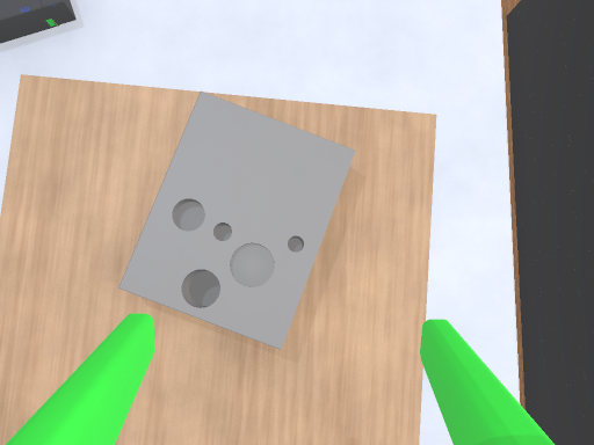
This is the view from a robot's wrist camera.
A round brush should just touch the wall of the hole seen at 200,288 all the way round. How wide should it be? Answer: ~0.026 meters
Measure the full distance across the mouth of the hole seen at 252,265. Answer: ~0.030 meters
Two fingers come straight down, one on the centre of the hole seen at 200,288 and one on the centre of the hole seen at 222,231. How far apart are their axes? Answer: ~0.041 meters
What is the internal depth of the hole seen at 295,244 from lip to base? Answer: ~0.016 meters
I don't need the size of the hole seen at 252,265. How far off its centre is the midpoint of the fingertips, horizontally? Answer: ~0.031 meters
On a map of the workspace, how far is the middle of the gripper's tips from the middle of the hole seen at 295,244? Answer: ~0.044 meters
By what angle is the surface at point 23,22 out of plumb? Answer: ~0 degrees
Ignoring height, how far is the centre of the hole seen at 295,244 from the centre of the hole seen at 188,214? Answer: ~0.075 meters
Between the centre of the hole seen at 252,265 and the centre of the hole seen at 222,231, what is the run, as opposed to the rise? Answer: ~0.030 meters
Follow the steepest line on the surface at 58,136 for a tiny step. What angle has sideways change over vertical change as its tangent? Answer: ~90 degrees
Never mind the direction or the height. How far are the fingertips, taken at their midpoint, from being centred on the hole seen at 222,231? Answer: ~0.060 meters
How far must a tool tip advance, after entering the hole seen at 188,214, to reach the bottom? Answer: ~0.014 meters
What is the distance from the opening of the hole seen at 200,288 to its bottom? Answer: ~0.037 meters
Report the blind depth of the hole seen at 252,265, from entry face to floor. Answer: ~0.005 meters
